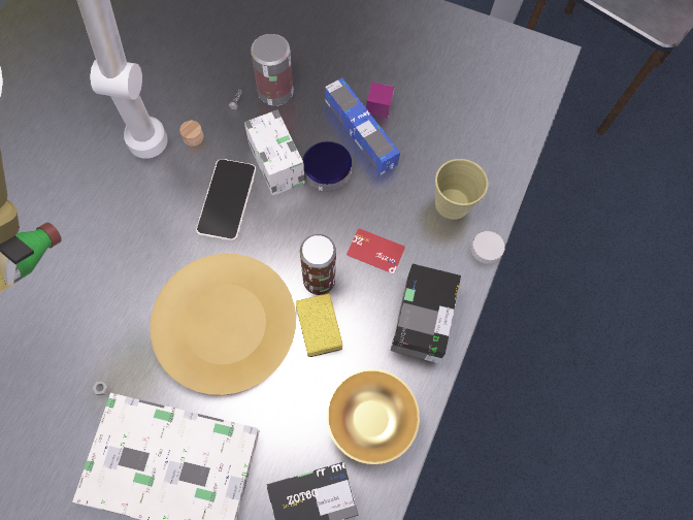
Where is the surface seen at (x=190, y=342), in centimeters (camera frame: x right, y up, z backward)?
(-24.7, -13.0, -98.2)

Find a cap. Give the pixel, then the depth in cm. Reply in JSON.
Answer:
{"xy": [488, 247], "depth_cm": 104.2}

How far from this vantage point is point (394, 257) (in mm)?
1048

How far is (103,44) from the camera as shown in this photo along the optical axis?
0.873m

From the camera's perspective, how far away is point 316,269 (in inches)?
35.72

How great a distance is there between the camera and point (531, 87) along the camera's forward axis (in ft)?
3.875

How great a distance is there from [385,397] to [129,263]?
1.555 feet

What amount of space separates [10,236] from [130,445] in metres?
0.390

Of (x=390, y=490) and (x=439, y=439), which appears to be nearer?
(x=390, y=490)

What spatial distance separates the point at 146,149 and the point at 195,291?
0.272 metres

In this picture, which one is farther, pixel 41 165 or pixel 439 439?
pixel 439 439

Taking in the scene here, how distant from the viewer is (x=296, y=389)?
964mm

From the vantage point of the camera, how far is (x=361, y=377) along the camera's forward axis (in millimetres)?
945

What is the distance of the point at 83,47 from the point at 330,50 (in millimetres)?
478

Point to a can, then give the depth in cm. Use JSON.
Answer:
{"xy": [272, 69], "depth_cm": 105.2}

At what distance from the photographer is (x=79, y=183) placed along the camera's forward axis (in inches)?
42.66

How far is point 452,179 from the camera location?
1069 millimetres

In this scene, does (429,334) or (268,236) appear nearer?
(429,334)

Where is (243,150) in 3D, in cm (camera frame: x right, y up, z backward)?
(-18.4, 19.7, -111.6)

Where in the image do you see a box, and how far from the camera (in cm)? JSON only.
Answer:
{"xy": [314, 495], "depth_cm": 75.1}
